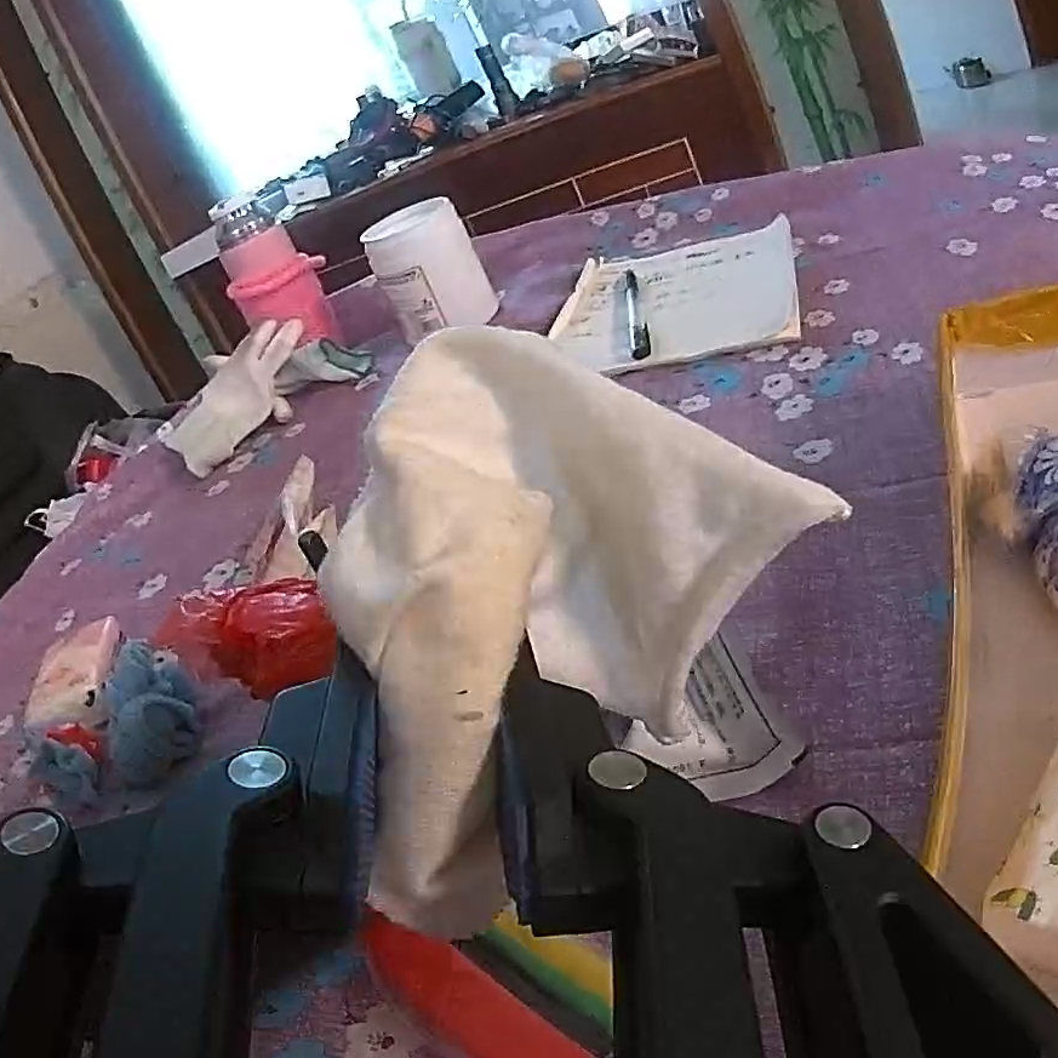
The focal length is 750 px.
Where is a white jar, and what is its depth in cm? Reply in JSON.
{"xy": [433, 285], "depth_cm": 59.2}
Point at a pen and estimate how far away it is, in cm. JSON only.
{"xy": [635, 318], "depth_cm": 48.5}
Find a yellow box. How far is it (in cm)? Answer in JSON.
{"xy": [1035, 685], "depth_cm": 14.8}
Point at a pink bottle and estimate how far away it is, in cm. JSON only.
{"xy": [282, 292], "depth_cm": 66.4}
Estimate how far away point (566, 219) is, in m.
0.71
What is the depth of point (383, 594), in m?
0.10
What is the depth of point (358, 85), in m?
1.46
